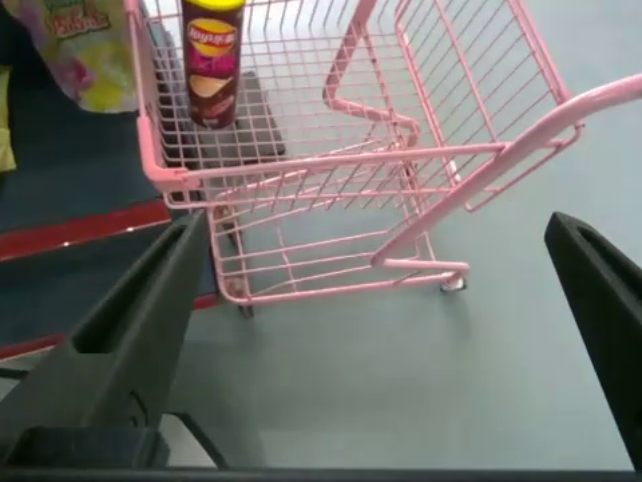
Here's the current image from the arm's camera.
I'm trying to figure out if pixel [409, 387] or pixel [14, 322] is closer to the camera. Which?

pixel [14, 322]

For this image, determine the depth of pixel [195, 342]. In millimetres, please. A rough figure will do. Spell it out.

one thousand one hundred thirty-eight millimetres

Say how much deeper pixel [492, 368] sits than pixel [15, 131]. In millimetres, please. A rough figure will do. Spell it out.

four hundred eighty-eight millimetres

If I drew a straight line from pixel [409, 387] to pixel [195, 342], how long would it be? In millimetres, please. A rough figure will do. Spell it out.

five hundred sixty-six millimetres

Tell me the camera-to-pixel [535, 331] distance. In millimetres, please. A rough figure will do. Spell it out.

one thousand two hundred twenty-five millimetres

